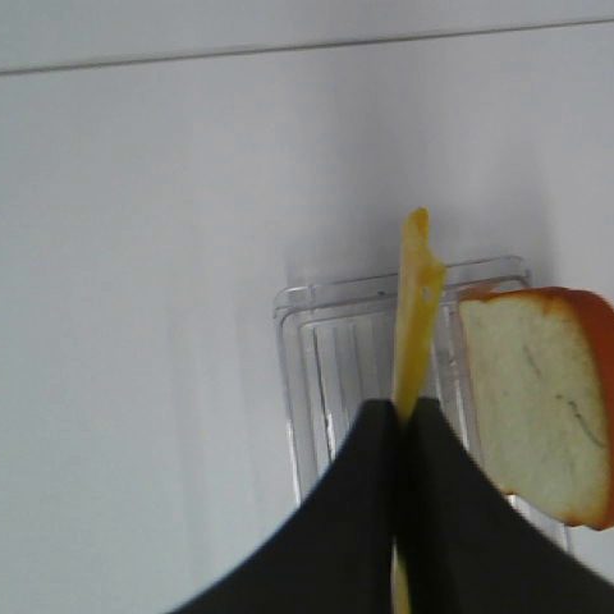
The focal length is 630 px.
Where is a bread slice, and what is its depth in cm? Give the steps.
Position in the image: (553, 365)
Endpoints: (540, 290), (577, 524)
Size in the image = √((577 − 540)² + (524 − 290)²) = 237 px
Physical size ≈ 9.8 cm
Distance from the camera = focal length × physical size / size in the image = 630 × 9.8 / 237 = 26.1 cm
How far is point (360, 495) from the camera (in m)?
0.084
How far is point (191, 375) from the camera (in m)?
0.359
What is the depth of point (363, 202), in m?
0.377
